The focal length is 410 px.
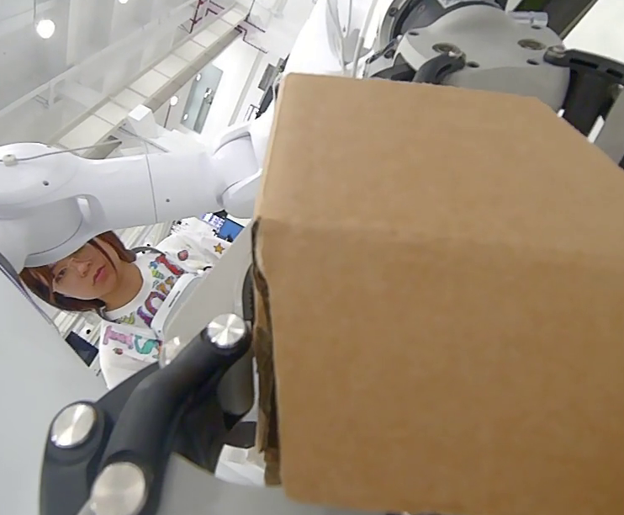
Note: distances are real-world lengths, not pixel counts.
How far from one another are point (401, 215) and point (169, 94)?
20.295 ft

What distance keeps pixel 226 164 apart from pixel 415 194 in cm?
46.1

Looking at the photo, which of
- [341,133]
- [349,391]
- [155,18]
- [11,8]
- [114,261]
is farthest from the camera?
[155,18]

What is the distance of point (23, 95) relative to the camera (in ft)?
13.664

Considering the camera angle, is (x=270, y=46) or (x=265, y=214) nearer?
(x=265, y=214)

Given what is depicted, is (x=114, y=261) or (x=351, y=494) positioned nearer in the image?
(x=351, y=494)

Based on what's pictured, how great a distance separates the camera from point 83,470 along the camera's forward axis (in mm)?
64

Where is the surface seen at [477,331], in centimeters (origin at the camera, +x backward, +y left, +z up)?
(-5.7, -2.3, -1.0)

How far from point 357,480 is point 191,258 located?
87.8 centimetres

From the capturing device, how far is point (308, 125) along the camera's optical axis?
8.7cm

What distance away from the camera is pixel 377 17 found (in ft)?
0.740

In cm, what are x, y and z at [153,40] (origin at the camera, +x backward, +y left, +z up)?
(-531.1, 230.0, 314.1)

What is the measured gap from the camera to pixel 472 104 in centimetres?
10.7

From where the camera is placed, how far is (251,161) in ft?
1.626

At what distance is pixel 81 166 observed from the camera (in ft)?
1.453

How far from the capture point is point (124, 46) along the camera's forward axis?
16.341 ft

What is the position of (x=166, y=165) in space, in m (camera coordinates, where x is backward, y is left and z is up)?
(-0.485, 0.184, 0.117)

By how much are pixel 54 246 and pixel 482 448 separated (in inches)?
20.40

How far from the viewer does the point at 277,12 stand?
551.3cm

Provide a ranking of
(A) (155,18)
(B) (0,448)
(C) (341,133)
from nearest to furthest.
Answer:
(C) (341,133) → (B) (0,448) → (A) (155,18)

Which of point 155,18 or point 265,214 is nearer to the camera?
point 265,214

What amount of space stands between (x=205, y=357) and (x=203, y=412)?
1.0 cm
